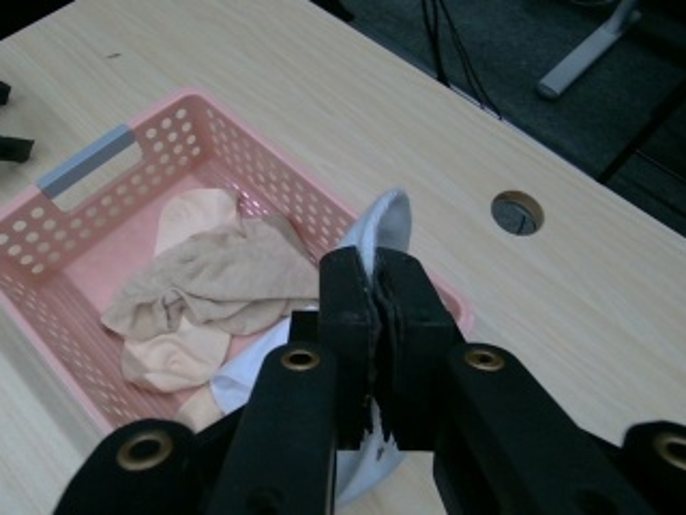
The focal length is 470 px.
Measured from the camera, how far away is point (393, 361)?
8.0cm

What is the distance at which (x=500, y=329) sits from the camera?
38.8cm

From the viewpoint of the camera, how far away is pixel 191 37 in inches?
20.55

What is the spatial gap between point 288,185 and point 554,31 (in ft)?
4.975

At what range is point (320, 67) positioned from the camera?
0.510 metres

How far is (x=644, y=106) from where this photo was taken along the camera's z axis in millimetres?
1394

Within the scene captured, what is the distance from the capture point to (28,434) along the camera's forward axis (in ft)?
1.083

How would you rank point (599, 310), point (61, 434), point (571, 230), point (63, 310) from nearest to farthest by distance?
point (61, 434)
point (63, 310)
point (599, 310)
point (571, 230)

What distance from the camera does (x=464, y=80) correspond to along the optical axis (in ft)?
4.650

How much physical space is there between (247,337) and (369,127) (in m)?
0.247

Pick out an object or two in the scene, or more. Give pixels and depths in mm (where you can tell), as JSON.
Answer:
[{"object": "beige socks", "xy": [215, 282], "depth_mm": 362}, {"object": "grey-white sock", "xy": [382, 224]}, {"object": "basket", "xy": [86, 162], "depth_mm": 343}]

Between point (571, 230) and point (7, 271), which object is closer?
point (7, 271)

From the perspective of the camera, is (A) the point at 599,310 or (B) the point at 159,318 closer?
(B) the point at 159,318

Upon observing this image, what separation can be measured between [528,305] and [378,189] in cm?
16.8

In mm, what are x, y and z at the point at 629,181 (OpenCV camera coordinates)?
(775, -207, 1287)

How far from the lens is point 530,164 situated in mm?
468

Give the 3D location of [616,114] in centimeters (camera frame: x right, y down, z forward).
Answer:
(79.0, -41.3, 137.2)

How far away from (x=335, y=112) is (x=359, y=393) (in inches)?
17.26
